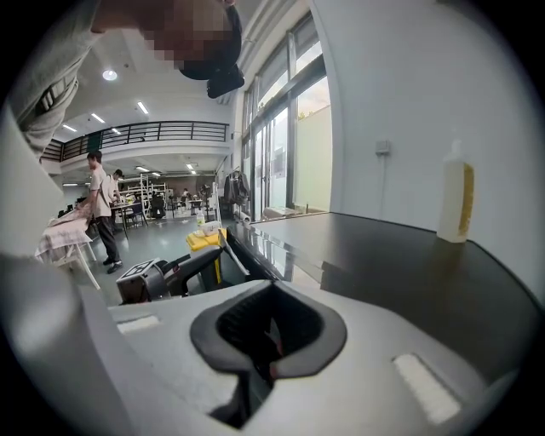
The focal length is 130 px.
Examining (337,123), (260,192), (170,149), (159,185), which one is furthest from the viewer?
(159,185)

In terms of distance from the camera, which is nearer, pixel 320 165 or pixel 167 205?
pixel 320 165

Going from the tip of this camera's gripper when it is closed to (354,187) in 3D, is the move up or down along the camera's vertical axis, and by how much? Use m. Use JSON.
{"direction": "up", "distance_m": 0.247}

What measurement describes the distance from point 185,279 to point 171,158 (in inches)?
250.79

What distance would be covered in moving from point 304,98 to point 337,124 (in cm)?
119.4

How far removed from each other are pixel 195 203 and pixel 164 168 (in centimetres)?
211.5

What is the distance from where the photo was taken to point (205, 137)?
4.15 meters

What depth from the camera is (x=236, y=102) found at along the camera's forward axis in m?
3.42

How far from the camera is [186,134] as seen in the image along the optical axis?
148.38 inches

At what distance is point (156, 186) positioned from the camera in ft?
14.44

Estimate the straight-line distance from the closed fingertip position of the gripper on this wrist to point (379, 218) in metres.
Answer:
0.84

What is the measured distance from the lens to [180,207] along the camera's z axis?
473.1cm

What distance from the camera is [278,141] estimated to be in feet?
6.88

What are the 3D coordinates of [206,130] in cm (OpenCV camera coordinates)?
(-258.6, -330.9, 409.4)

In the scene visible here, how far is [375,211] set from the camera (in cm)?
66.2

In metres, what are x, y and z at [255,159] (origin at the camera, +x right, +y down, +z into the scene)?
(-0.465, -1.420, 3.044)

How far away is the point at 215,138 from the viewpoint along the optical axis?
433.2 centimetres

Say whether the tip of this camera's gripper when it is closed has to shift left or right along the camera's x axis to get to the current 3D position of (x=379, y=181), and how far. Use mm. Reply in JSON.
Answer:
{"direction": "right", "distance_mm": 633}

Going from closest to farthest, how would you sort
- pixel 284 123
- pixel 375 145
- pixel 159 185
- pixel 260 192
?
pixel 375 145 < pixel 284 123 < pixel 260 192 < pixel 159 185

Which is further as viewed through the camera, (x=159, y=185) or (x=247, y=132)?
(x=159, y=185)

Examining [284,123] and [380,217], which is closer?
[380,217]

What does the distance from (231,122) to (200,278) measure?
5130 millimetres

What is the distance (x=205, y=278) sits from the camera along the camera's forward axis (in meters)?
0.97

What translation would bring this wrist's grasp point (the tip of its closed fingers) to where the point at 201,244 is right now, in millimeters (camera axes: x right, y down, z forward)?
(-528, 157, 764)

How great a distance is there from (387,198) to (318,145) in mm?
1079

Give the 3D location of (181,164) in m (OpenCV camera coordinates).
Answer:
(-3.926, -2.215, 4.610)

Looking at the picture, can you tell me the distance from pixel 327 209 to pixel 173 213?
553.4 cm
